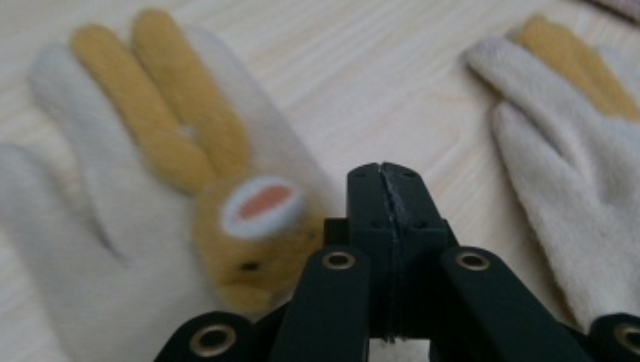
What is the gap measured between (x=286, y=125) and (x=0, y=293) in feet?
0.363

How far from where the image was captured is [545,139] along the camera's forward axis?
0.165m

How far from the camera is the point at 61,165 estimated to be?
0.153 metres

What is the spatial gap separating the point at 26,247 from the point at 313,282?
0.122 m

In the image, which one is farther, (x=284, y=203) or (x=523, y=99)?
(x=523, y=99)

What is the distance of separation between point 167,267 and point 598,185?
167 millimetres

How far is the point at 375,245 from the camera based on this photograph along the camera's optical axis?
0.261 feet

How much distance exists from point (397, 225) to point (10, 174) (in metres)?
0.146

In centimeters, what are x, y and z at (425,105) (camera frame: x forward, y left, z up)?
(17.5, -4.7, 3.4)

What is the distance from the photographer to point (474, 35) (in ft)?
0.640

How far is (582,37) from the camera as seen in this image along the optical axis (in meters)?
0.200

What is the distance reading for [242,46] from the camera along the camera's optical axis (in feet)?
0.599

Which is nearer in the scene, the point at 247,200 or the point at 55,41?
the point at 247,200

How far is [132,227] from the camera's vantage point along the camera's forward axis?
145 mm

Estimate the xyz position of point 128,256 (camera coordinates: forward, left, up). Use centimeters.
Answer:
(14.0, 6.5, -2.6)

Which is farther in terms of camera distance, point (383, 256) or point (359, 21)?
point (359, 21)

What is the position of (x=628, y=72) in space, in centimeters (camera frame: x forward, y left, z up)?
(18.5, -15.3, 5.4)

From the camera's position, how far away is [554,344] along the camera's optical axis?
5.1 centimetres

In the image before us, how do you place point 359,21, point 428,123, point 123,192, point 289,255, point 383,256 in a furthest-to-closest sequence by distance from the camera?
point 359,21 → point 428,123 → point 123,192 → point 289,255 → point 383,256

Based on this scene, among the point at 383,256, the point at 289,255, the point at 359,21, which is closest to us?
the point at 383,256

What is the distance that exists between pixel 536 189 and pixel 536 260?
28 millimetres

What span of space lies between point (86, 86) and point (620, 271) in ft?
0.720

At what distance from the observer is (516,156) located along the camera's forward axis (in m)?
0.161
